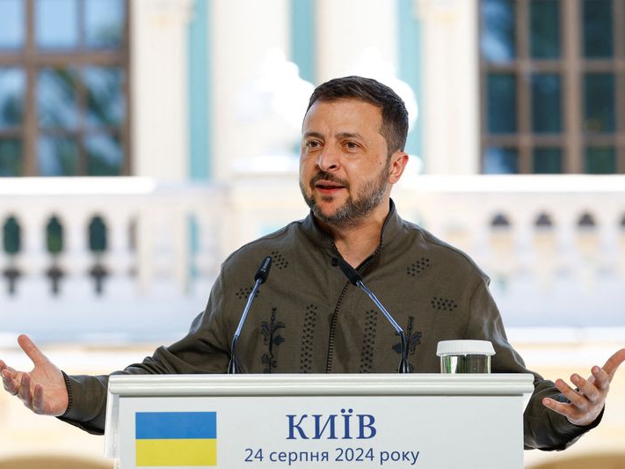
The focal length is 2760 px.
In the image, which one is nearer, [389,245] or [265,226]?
[389,245]

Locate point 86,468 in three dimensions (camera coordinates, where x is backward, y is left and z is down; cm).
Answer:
(-1444, 118, 122)

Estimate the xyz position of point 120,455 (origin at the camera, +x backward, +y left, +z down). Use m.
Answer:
(-4.44, 0.31, 0.36)

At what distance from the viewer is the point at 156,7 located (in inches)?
645

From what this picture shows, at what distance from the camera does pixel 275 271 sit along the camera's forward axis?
5968 mm

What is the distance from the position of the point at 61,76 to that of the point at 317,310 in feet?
36.9

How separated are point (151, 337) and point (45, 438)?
0.73m

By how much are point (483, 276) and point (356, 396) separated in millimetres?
1499

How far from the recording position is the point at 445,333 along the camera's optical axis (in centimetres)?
577

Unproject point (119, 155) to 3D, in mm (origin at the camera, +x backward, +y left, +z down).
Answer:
(-17088, 1192, -490)

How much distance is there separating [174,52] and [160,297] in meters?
2.65

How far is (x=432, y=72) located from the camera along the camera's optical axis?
54.2 ft

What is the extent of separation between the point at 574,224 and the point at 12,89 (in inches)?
168

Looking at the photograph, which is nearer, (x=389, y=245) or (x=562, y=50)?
(x=389, y=245)

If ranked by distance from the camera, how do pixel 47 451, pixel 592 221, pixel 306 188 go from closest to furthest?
pixel 306 188
pixel 47 451
pixel 592 221

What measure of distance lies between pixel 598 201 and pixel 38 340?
2.94 metres

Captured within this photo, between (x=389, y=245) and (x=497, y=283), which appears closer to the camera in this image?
(x=389, y=245)

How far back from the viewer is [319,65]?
51.3 feet

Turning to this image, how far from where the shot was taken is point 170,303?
14169mm

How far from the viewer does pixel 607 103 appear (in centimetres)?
1715

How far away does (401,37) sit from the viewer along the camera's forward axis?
16.7 metres

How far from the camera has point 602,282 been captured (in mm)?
14179

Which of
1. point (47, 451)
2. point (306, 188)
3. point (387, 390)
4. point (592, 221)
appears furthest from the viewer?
point (592, 221)
